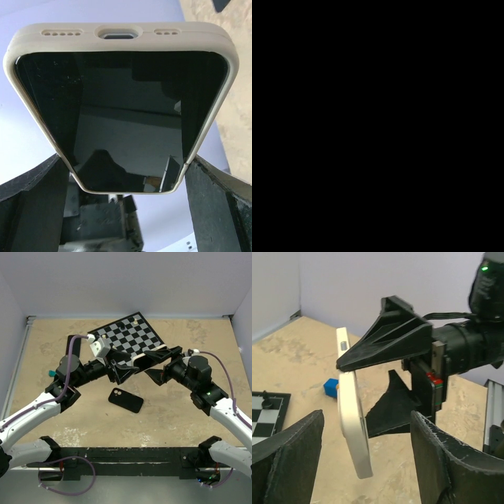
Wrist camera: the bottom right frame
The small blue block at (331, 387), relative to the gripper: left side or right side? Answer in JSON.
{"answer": "left"}
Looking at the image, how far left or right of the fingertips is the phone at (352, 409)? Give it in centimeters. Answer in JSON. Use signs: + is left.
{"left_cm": 0.8}
